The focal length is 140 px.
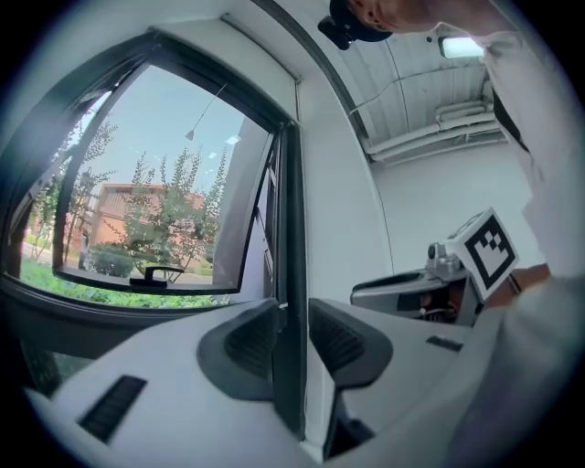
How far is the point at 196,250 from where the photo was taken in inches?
15.96

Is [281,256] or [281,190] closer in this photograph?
[281,256]

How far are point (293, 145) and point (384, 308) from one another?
24.23 inches

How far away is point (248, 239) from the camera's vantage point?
527 mm

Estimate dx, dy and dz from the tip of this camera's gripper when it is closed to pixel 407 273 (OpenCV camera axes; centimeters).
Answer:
(14.8, 0.2, 4.2)

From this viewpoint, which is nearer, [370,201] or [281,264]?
[370,201]

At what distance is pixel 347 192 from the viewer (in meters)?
0.375

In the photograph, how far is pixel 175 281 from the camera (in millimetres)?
347

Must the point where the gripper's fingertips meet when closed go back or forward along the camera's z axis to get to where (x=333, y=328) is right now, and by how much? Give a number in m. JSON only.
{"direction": "back", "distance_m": 0.032}

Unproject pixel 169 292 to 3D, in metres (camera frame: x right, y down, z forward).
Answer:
(-0.388, 0.187, 0.328)

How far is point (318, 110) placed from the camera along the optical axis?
0.529 m

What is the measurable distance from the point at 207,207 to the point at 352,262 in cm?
48.6

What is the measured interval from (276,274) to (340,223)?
0.232 m

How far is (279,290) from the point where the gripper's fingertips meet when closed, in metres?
0.281

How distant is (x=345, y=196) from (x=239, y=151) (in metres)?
0.453

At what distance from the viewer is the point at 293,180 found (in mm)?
482

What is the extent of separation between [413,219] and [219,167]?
6.268ft

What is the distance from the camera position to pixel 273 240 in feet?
1.372

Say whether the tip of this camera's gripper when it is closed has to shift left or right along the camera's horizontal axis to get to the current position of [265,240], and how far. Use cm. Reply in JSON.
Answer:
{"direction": "left", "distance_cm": 10.3}

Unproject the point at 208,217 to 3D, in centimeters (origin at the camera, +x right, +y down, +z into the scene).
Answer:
(-29.1, -5.5, 43.3)

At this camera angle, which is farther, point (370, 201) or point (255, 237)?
point (255, 237)

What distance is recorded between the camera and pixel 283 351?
360mm

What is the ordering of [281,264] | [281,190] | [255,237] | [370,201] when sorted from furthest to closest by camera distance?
[255,237] > [281,190] > [281,264] > [370,201]

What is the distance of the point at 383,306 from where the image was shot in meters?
0.124

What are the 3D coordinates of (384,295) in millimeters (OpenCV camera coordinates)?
(98, 67, 124)

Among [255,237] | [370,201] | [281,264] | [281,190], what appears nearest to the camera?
[370,201]

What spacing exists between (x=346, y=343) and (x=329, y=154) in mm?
520
